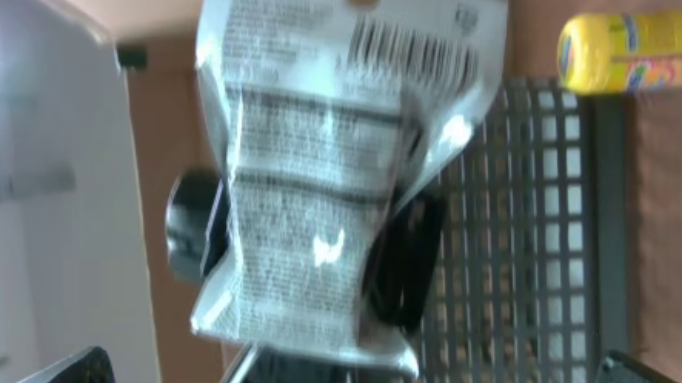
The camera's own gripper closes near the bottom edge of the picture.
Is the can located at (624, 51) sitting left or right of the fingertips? Easy: right.
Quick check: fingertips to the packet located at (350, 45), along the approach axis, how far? 5.3 centimeters.
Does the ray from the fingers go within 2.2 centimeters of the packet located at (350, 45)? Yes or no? no
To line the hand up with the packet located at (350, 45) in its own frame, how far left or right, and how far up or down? It's 0.1 centimeters to the left and 5.2 centimeters up.
